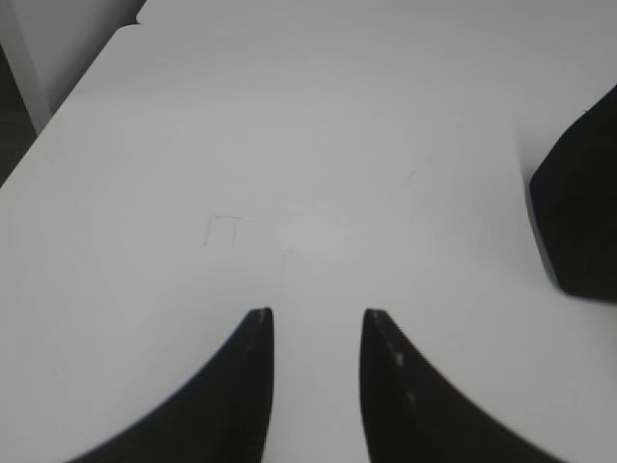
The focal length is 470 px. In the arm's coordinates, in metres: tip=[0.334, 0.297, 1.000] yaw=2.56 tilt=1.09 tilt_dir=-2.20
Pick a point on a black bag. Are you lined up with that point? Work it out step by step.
Black bag: pixel (578, 213)
Where the gripper would land, going straight down: below the image
Error right in the image: about 0.187 m
Error up in the image: about 0.164 m
Image right, in the arm's axes = (cos(yaw), sin(yaw)) = (cos(2.56), sin(2.56)) = (-0.836, 0.549)
Image up, in the arm's axes = (-sin(yaw), cos(yaw)) = (-0.549, -0.836)
Move = error right * image right + error up * image up = 0.187 * (-0.836, 0.549) + 0.164 * (-0.549, -0.836) = (-0.246, -0.034) m
Goal = tip + move = (0.334, 0.297) + (-0.246, -0.034) = (0.088, 0.263) m
Length of the move = sqrt((-0.246)^2 + (-0.034)^2) = 0.248 m
Lined up (within 0.02 m)? 0.248 >= 0.02, so no
